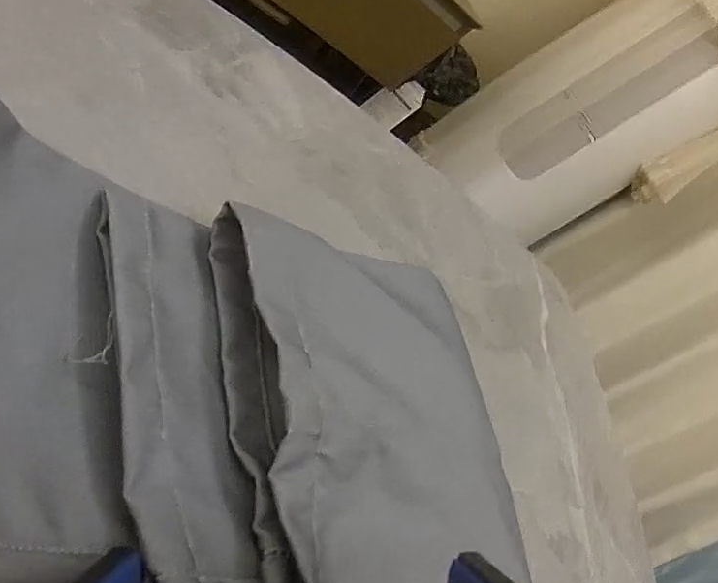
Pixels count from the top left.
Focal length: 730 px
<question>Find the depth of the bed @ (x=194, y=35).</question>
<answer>12.0 inches</answer>
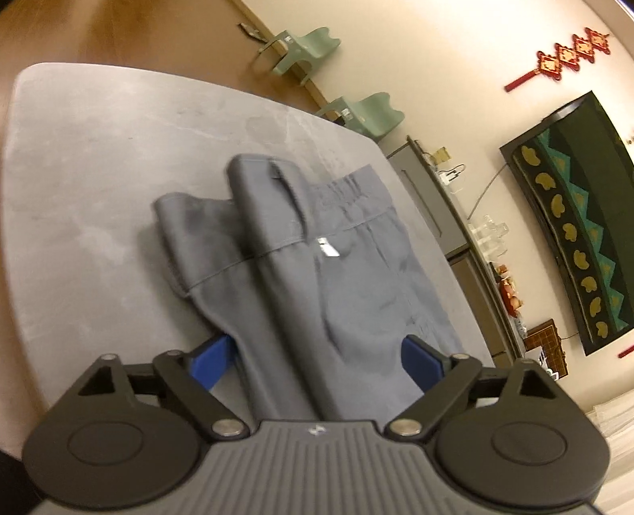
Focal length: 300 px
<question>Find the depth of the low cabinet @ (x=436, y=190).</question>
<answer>54.5 inches</answer>
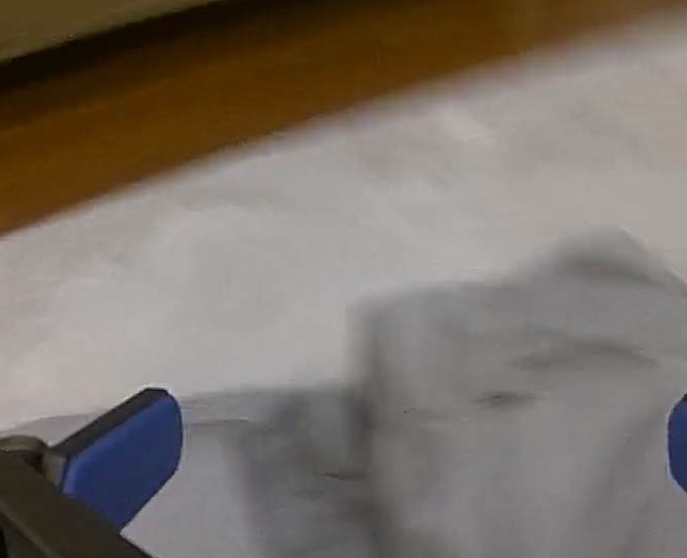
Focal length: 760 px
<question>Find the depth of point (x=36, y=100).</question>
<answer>52.6 inches</answer>
